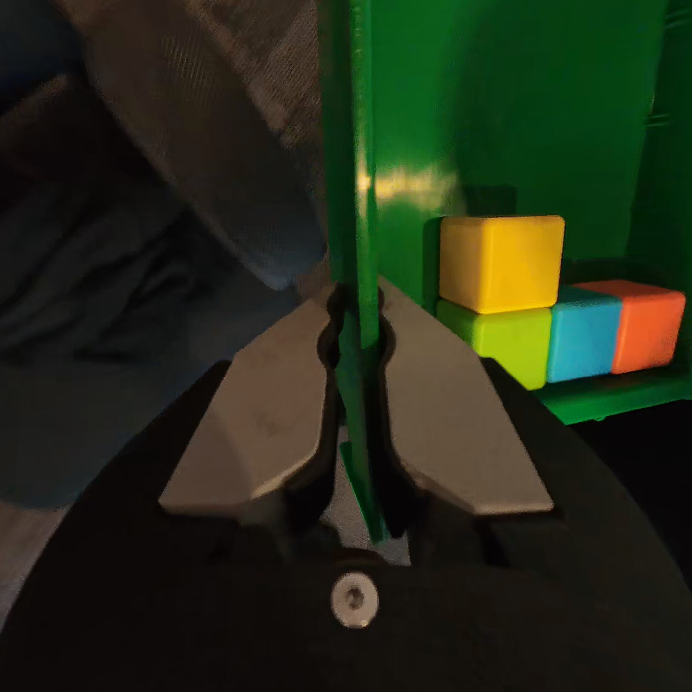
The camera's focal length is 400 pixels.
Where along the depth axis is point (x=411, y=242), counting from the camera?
Approximately 185 millimetres.
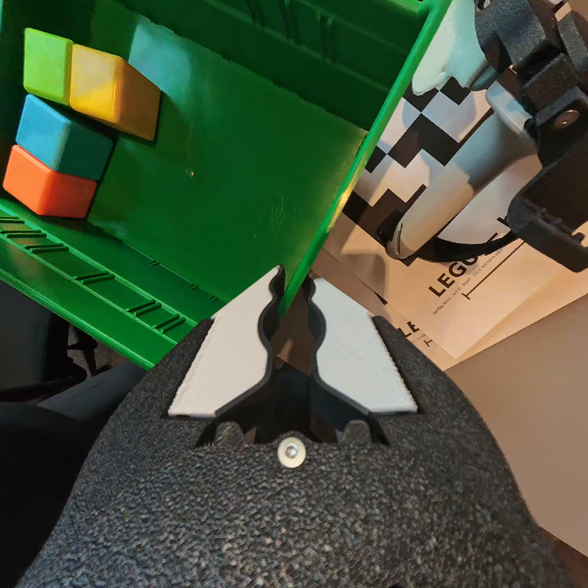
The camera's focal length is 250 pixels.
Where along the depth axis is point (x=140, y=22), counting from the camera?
Approximately 197 millimetres.
